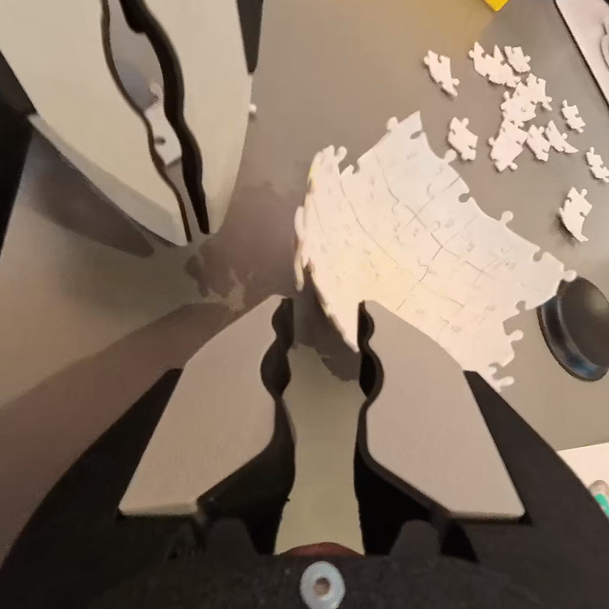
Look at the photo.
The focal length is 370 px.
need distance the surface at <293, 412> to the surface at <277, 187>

124 millimeters

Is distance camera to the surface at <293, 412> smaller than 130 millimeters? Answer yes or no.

no

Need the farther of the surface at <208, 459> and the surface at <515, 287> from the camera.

the surface at <515, 287>

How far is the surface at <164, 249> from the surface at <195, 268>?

16 millimeters

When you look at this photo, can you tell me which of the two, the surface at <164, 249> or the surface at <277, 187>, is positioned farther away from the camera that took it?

the surface at <277, 187>

